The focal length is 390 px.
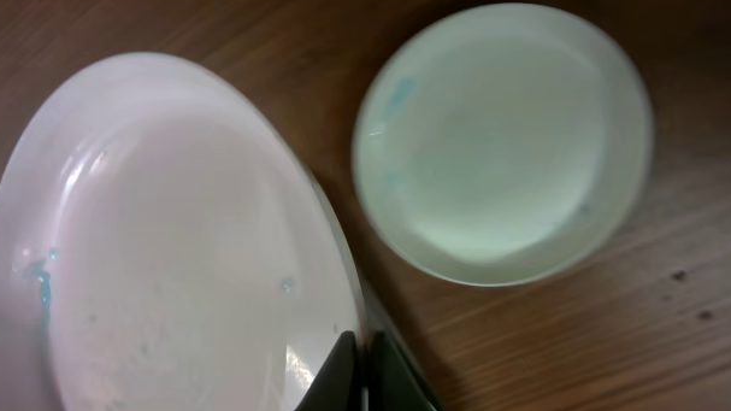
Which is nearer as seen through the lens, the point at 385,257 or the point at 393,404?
the point at 393,404

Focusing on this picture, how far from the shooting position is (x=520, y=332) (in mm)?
314

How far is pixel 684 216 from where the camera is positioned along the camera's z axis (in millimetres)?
274

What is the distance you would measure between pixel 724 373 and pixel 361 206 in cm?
31.4

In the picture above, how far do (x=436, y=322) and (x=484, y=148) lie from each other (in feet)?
0.477

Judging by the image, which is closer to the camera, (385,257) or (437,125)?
(437,125)

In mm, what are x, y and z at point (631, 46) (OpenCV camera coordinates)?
(169, -101, 246)

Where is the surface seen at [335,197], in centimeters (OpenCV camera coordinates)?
(-2.3, -0.6, 29.6)

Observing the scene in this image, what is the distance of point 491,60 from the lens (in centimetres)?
24.8

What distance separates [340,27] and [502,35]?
0.344 ft

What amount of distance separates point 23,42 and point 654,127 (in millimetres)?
452

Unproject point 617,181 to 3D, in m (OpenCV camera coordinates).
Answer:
(0.176, -0.017, 0.271)

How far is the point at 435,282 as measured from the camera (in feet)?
1.011

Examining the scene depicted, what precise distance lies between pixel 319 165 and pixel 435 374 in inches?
7.97

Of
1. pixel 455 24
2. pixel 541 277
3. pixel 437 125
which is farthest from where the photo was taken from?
pixel 541 277

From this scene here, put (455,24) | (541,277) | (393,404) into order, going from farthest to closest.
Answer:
1. (541,277)
2. (455,24)
3. (393,404)

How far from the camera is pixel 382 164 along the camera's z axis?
0.913 feet

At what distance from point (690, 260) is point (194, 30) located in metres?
0.392

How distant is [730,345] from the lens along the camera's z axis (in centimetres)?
29.8

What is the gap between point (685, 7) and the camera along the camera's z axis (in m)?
0.237

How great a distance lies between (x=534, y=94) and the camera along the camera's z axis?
0.253 m

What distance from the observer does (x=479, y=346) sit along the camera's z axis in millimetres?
321

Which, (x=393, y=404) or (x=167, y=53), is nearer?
(x=393, y=404)
